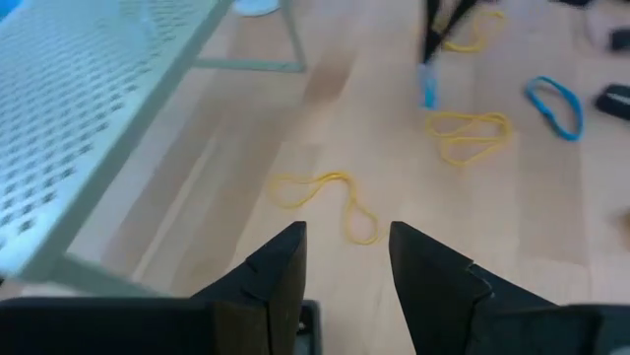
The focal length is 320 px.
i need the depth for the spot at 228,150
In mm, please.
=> About 364 millimeters.
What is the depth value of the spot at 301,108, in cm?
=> About 37.5 centimeters.
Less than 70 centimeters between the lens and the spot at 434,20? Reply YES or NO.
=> YES.
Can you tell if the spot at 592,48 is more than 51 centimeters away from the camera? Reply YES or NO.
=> NO.
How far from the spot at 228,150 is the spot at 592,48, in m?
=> About 0.408 meters.
